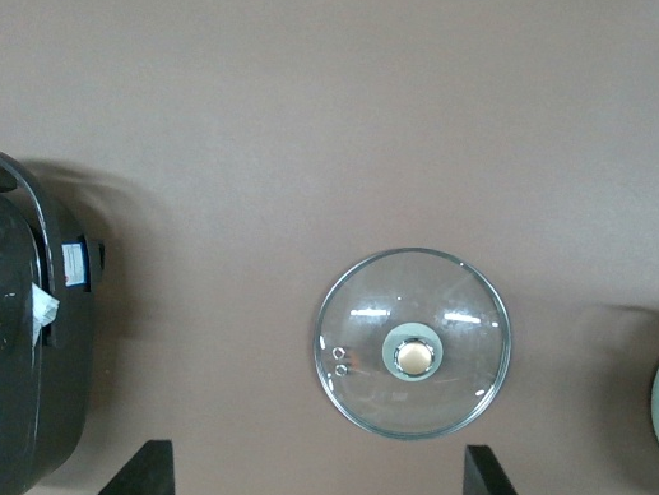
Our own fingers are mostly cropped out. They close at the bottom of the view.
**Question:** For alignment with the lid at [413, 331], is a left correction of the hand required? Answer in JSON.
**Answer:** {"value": false}

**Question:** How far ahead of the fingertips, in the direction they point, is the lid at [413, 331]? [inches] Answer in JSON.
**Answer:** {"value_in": 17}

